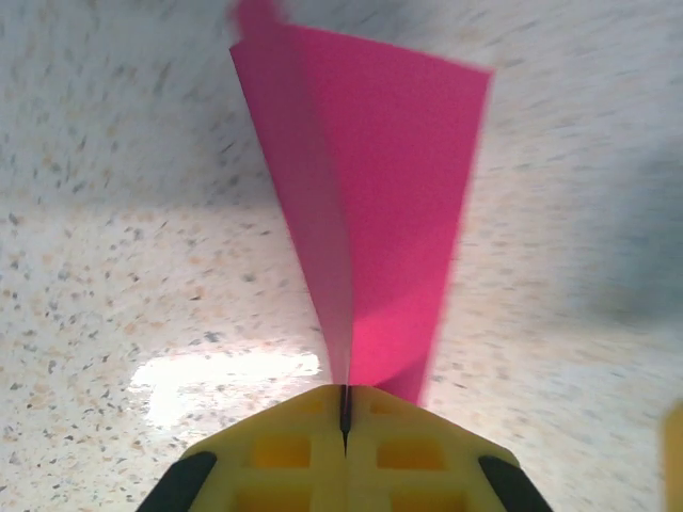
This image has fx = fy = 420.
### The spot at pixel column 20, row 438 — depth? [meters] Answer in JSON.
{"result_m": 0.148}

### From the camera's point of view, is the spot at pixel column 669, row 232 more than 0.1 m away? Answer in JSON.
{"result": true}

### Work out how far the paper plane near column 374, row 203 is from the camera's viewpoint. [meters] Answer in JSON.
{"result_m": 0.155}

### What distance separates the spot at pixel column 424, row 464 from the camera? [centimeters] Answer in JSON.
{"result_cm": 7.1}

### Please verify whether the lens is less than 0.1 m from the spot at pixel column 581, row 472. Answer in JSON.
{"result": false}

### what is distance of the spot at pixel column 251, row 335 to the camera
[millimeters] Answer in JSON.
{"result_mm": 157}

